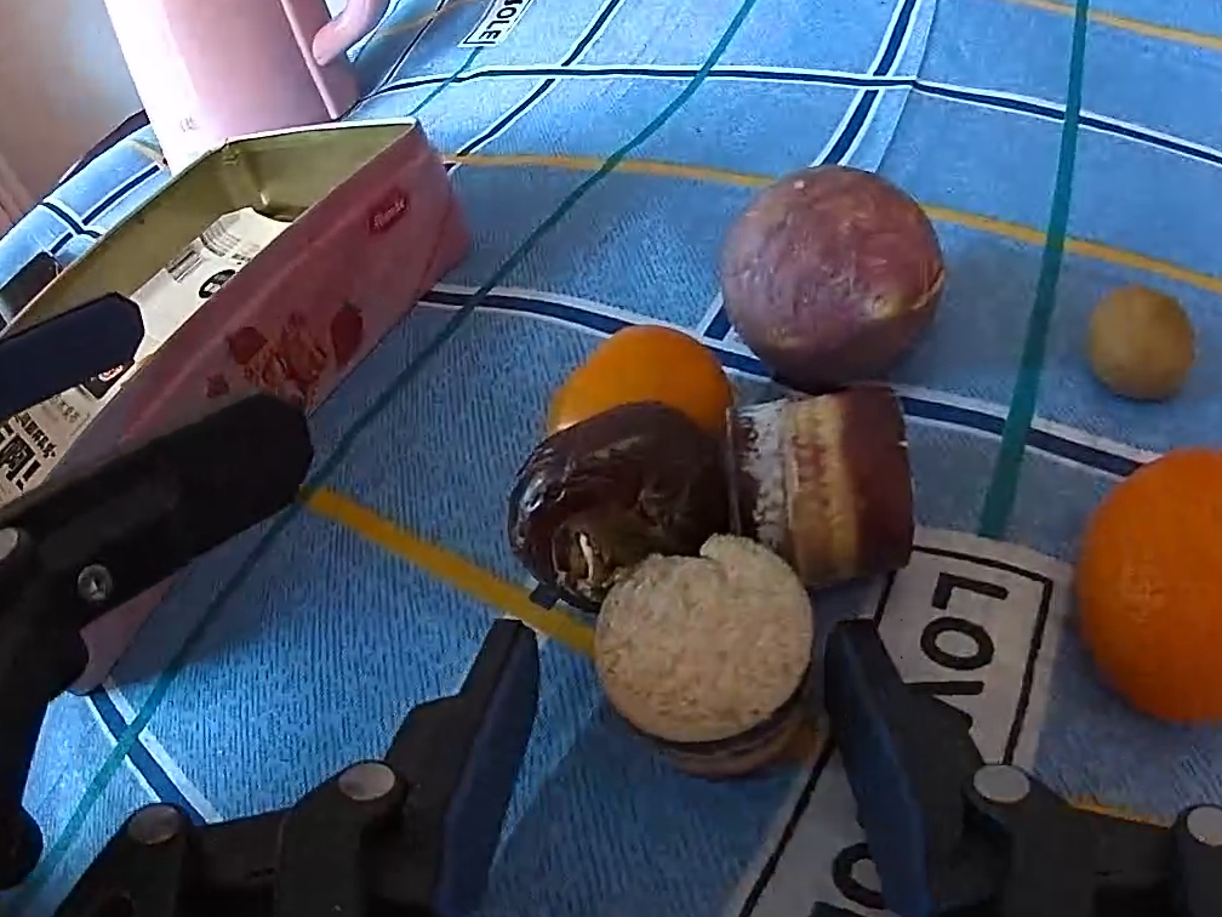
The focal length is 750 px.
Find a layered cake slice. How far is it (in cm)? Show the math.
Position in the image: (827, 485)
Edges: (814, 396), (839, 584)
Size in the image = sqrt((839 - 814)^2 + (584 - 396)^2) = 190 px
True size ≈ 3.2 cm
Distance from the camera = focal length * true size / size in the image = 750 * 3.2 / 190 = 12.6 cm
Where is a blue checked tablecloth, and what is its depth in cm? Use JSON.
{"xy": [1215, 121], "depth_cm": 21.4}
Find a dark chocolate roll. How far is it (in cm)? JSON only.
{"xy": [609, 497], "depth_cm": 11.5}
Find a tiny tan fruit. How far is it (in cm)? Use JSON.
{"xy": [1138, 343], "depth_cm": 14.1}
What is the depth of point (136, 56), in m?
0.32
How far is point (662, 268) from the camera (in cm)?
21.0
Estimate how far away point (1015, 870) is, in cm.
6.1
